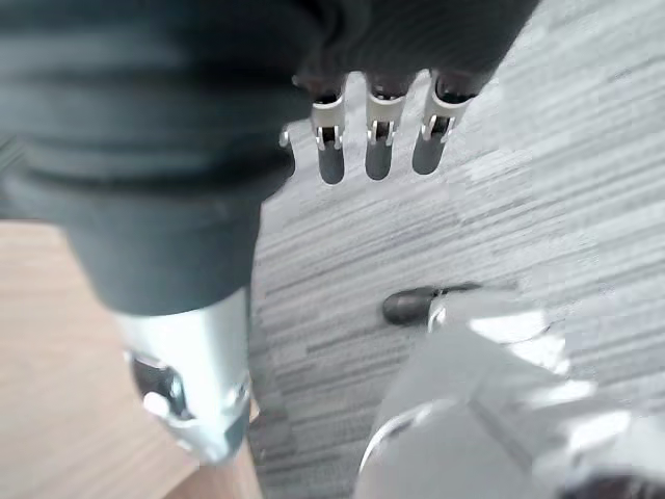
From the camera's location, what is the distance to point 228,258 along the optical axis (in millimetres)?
71

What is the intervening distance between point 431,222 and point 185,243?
1.722 feet

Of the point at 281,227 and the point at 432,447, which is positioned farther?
the point at 281,227

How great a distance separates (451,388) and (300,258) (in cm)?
42.5

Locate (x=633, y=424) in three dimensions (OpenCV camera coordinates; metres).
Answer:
(0.159, 0.080, 0.162)

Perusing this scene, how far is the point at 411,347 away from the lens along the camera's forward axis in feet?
1.813

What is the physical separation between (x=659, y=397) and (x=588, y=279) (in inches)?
7.61

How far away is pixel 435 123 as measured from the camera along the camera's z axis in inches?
5.60

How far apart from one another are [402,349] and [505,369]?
13.75 inches

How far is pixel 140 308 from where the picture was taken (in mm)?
72

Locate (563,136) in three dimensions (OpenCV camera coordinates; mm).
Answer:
(365, -190, 484)

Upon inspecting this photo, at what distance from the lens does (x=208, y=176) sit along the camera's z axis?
0.058 meters

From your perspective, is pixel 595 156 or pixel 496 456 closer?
pixel 496 456

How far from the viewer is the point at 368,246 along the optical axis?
57.0 centimetres

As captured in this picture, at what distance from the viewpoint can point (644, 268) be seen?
460 mm

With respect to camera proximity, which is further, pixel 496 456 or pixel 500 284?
pixel 500 284

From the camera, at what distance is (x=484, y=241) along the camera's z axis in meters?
0.516

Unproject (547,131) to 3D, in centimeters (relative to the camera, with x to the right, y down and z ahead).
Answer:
(34.4, -20.0, 49.0)

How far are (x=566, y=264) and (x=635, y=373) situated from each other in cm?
18.1

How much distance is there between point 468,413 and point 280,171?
0.594ft

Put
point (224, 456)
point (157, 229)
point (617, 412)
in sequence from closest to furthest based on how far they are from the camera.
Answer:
point (157, 229), point (224, 456), point (617, 412)

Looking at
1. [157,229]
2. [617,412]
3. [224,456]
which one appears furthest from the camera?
[617,412]

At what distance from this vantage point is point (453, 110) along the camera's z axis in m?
0.132
